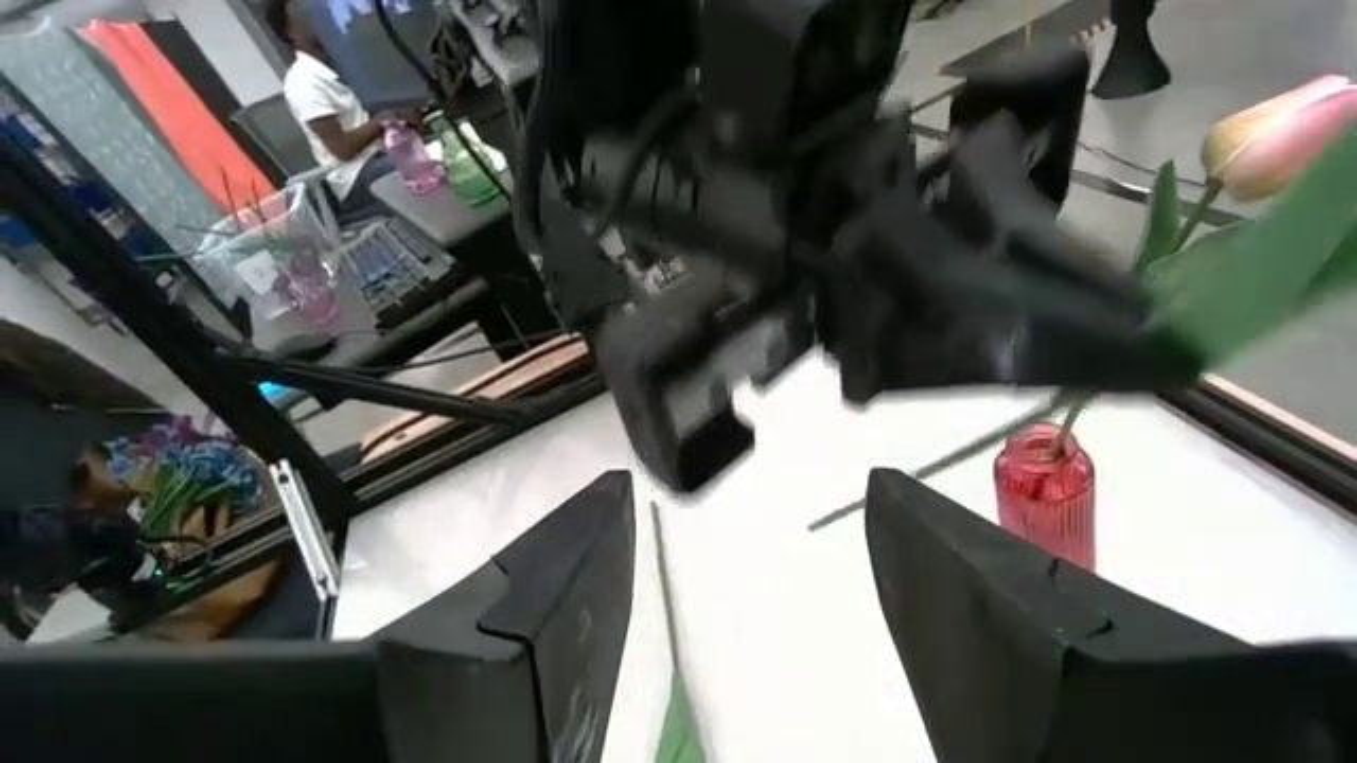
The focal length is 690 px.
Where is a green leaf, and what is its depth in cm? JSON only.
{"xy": [1167, 215], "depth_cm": 27.1}
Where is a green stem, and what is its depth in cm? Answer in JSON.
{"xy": [1213, 183], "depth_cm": 24.2}
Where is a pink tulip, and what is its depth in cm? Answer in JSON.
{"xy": [1264, 140], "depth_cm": 22.6}
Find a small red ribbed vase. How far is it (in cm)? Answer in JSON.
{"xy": [1044, 477], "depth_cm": 37.1}
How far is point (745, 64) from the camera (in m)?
0.18
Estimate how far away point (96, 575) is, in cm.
73.7
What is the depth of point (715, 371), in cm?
17.8
